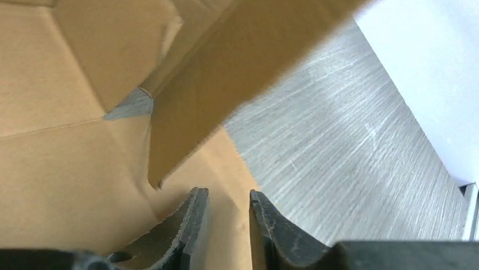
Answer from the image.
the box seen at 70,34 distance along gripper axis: 5cm
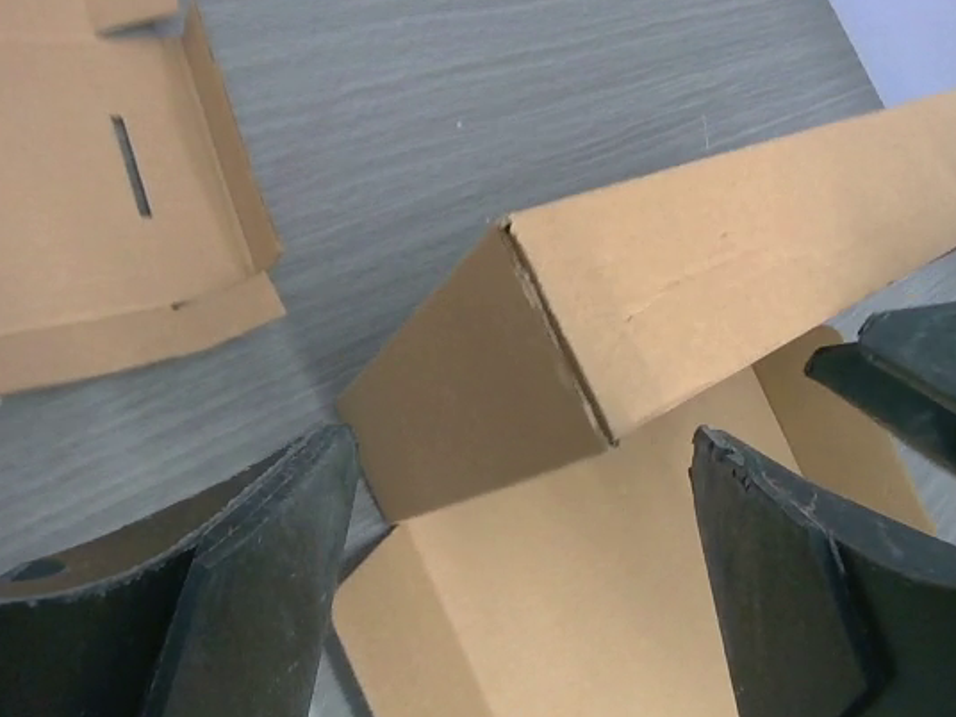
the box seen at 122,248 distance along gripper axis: 13cm
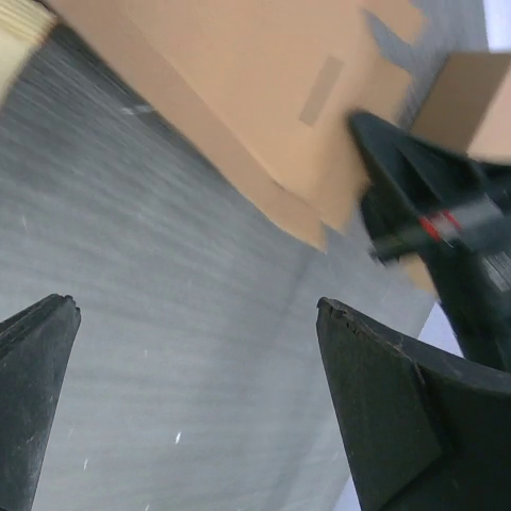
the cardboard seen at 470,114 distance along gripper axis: 27cm
